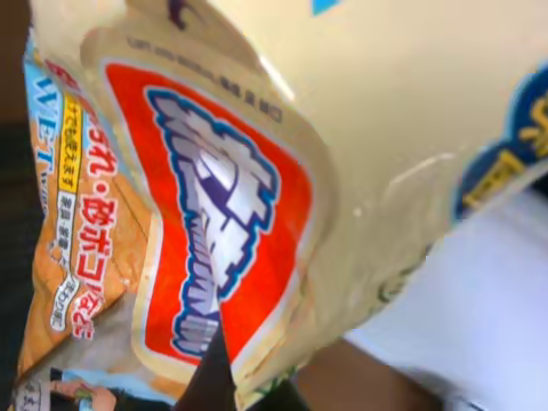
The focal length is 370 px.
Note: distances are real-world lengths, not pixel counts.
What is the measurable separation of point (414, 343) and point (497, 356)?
0.403 ft

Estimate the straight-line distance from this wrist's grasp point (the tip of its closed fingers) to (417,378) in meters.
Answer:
0.741

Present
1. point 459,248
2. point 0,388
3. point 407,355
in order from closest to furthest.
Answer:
point 0,388
point 459,248
point 407,355

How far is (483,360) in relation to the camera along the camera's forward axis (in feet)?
2.107

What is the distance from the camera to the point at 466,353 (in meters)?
0.647

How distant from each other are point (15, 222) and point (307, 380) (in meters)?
0.493

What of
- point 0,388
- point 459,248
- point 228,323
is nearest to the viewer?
point 228,323

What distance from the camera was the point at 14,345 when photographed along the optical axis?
0.429 metres

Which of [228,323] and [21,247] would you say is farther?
[21,247]

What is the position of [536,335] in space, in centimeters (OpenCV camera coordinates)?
(38.7, 19.2, 57.6)

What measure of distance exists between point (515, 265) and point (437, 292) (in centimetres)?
11.6

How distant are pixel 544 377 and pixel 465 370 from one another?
0.109m

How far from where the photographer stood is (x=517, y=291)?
1.769ft

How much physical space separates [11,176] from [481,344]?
731 millimetres

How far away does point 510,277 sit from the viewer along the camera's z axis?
528 mm

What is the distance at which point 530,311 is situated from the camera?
55.1 cm

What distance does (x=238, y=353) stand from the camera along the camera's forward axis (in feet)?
0.247

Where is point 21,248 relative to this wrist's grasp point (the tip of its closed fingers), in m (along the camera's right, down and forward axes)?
(-0.290, 0.017, 0.318)

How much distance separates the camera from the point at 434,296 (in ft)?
1.959

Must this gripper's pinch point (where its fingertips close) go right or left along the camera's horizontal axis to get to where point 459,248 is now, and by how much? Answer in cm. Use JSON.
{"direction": "right", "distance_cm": 26.1}

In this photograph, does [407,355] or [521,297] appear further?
[407,355]

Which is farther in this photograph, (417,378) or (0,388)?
(417,378)

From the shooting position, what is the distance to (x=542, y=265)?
0.501 m

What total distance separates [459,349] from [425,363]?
0.237ft

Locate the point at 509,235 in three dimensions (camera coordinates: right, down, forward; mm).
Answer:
(297, 38, 491)

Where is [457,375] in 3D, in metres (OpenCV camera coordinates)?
(0.324, 0.302, 0.681)
